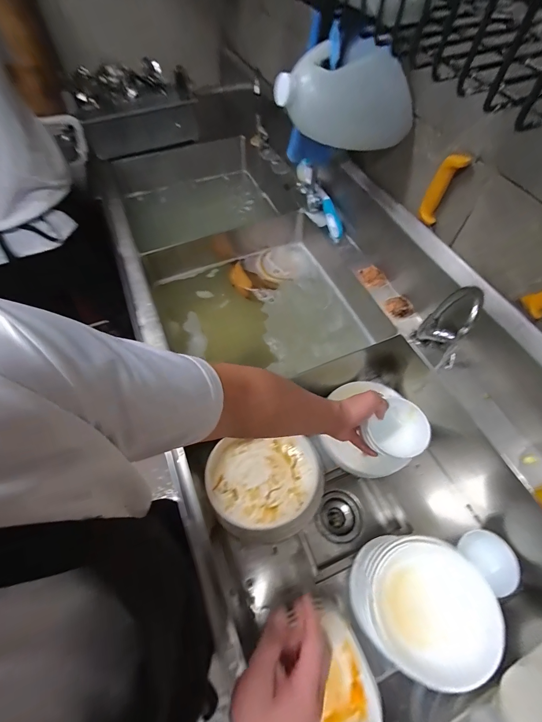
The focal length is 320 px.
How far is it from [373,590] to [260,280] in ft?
2.65

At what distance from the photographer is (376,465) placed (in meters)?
0.72

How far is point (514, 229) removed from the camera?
0.52 m

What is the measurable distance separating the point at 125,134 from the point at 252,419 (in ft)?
4.02

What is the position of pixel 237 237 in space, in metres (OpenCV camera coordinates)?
(-0.104, -0.389, 0.988)

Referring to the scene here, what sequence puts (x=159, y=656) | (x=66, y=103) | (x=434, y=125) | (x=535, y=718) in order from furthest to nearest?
(x=66, y=103) → (x=434, y=125) → (x=535, y=718) → (x=159, y=656)

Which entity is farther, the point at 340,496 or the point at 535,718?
the point at 340,496

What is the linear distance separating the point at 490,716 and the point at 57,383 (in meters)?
0.63

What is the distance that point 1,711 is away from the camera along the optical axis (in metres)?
0.13

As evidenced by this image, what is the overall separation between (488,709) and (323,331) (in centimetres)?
74.9

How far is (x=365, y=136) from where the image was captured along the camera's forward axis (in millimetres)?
636

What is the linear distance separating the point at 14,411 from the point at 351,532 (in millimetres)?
796

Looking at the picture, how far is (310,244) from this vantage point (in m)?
1.10

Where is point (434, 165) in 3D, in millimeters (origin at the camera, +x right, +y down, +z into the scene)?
(317, -380, 612)

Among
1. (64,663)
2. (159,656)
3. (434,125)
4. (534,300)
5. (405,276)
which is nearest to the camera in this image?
(64,663)

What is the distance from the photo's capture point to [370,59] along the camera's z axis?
522 millimetres

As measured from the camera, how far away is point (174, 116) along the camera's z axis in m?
1.13

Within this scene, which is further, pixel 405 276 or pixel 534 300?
pixel 405 276

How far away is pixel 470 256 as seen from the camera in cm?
60.4

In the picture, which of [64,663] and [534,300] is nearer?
[64,663]

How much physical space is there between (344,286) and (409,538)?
826 mm

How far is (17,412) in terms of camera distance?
153 millimetres

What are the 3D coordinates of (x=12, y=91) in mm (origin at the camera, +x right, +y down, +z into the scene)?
(-654, -683, 800)
